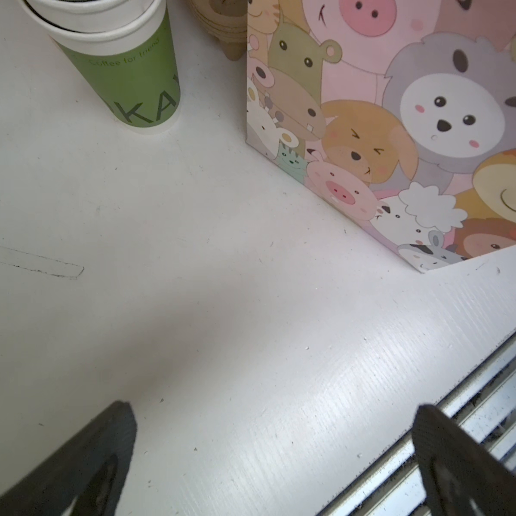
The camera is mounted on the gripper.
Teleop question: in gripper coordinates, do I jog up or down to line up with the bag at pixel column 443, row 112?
up

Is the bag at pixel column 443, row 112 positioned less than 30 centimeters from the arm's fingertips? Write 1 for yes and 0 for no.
1

